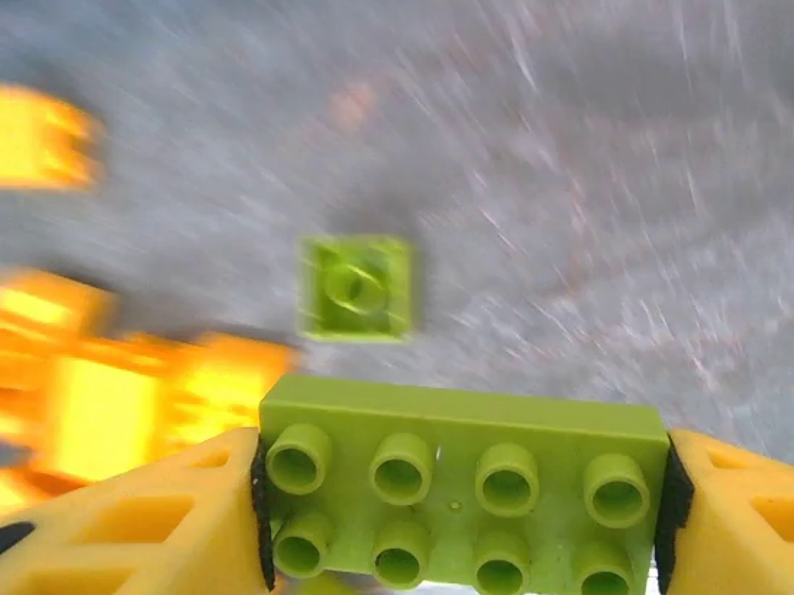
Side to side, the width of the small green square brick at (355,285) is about 0.038 m.
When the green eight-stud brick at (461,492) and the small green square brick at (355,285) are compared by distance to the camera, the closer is the green eight-stud brick.
